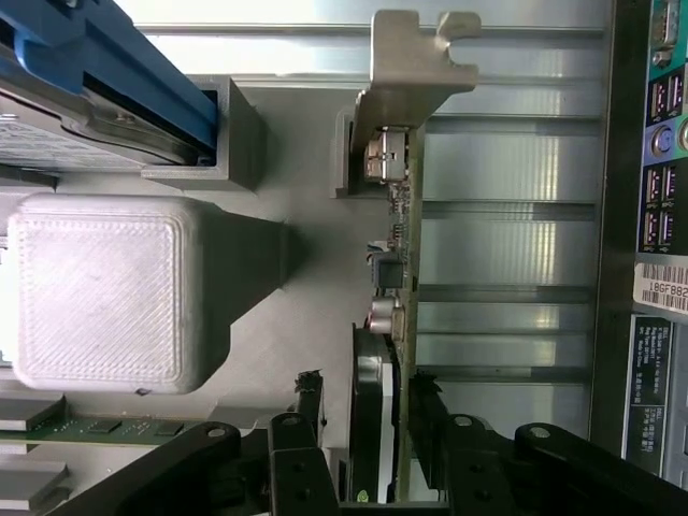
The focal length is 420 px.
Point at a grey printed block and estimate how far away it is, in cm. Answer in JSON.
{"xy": [102, 291], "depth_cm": 5.7}
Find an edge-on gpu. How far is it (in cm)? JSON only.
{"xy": [397, 274], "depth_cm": 12.4}
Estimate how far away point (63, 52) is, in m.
0.073
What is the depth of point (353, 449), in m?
0.126
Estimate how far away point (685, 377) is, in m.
0.181
